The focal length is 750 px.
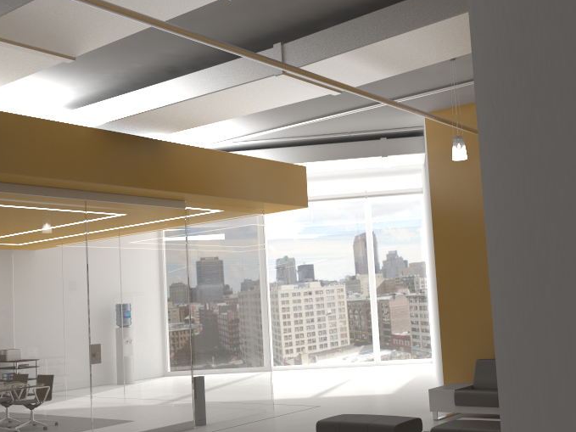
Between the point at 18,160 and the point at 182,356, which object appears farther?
the point at 182,356

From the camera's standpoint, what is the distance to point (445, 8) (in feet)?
21.5

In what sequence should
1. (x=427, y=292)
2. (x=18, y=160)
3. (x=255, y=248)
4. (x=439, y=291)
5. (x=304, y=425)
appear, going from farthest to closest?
(x=427, y=292)
(x=255, y=248)
(x=439, y=291)
(x=304, y=425)
(x=18, y=160)

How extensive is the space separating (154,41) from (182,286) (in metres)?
4.07

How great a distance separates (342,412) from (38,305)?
4.83 metres

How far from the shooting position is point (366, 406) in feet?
39.0

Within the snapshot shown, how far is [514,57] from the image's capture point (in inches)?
86.5

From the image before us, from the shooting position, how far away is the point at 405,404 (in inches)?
464

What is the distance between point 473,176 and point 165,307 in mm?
4843

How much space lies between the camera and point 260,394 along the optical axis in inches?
469

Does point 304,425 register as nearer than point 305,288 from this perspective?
Yes

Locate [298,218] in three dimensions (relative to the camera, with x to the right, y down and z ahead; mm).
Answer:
(275, 70, 19982)

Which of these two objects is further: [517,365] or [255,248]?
[255,248]

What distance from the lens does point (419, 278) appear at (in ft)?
63.2

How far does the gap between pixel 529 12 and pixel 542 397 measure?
1.05m

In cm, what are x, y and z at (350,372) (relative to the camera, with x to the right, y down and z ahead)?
(151, 375, 1794)

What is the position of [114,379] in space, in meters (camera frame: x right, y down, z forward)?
(-2.25, 2.12, 9.83)

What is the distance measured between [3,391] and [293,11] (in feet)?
17.4

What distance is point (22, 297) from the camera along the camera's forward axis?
29.5ft

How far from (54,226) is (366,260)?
11.3m

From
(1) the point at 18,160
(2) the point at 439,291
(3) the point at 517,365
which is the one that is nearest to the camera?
(3) the point at 517,365

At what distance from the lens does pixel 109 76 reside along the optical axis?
9.14 metres

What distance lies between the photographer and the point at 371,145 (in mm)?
12865
